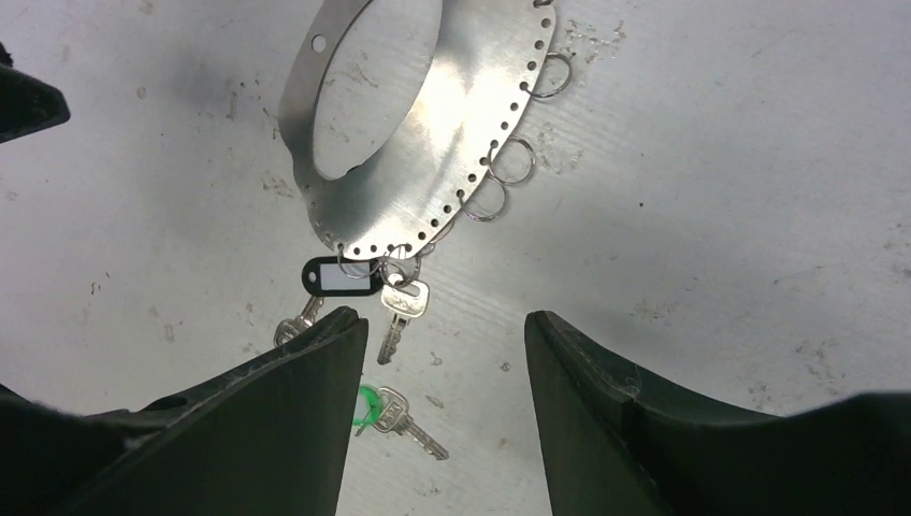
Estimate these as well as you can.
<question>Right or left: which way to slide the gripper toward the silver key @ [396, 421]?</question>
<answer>Left.</answer>
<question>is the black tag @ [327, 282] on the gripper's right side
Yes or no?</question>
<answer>No.</answer>
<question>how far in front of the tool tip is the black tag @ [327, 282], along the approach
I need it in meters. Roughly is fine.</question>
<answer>0.07 m.</answer>
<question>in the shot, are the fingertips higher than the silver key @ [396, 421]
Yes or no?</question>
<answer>Yes.</answer>
